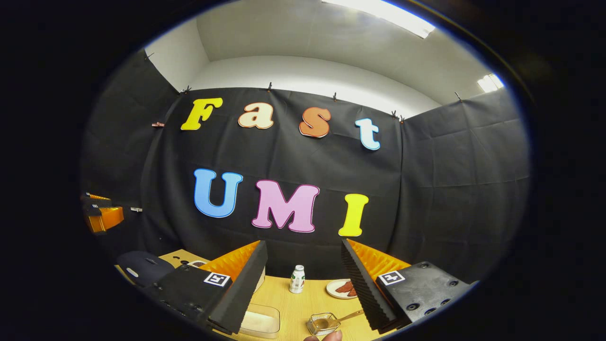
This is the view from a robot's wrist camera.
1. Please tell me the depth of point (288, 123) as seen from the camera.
The picture puts point (288, 123) at a depth of 93.7 centimeters.
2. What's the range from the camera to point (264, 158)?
Point (264, 158) has a depth from the camera of 86.5 centimeters.
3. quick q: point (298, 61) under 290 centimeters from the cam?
yes
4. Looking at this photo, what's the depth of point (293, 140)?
The camera sees point (293, 140) at a depth of 91.5 centimeters.
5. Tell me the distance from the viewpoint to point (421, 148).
The distance between the lens and point (421, 148) is 87.8 centimeters.
